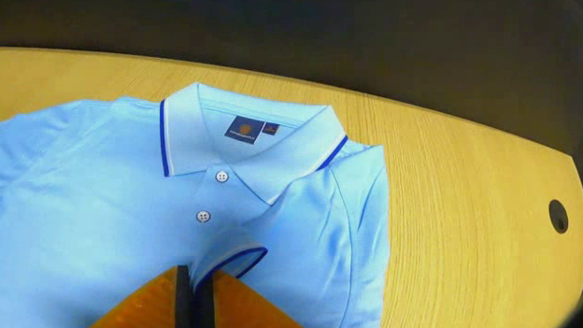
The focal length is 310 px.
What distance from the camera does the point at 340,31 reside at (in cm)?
24.8

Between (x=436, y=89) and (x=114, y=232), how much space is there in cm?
33.9

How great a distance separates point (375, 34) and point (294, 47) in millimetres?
82

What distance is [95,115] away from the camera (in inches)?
9.41

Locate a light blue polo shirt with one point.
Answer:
(78, 231)

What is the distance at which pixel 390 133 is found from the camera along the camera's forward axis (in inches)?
11.64

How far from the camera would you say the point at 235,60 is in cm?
30.5

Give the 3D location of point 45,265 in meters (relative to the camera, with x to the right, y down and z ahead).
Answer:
(-0.152, 0.084, 0.138)

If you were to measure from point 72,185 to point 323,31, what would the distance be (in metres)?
0.263

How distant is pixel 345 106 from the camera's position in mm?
311

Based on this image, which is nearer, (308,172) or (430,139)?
(308,172)

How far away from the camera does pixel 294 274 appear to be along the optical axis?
18.3 centimetres

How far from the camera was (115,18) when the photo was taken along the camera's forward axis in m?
0.246

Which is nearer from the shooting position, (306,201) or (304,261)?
(304,261)

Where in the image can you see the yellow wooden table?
(480,240)

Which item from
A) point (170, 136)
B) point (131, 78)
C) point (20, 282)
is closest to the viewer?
point (20, 282)

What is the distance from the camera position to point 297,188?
0.230 metres

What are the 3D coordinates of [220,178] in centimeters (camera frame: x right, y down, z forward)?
(-5.3, 1.3, 22.4)

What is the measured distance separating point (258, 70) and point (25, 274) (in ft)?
1.019
